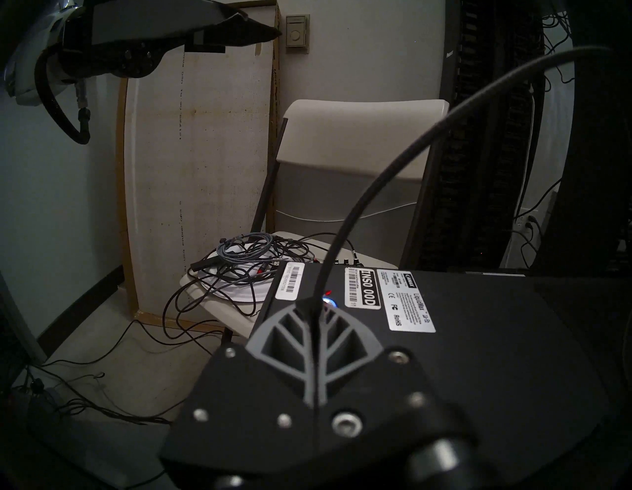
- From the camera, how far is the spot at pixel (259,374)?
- 6.8 cm or so.
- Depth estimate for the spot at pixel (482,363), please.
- 12.2 cm from the camera.
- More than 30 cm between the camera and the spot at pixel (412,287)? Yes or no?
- no
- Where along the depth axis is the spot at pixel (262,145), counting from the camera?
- Close to 81.5 cm.
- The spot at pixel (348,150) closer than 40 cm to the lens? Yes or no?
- no
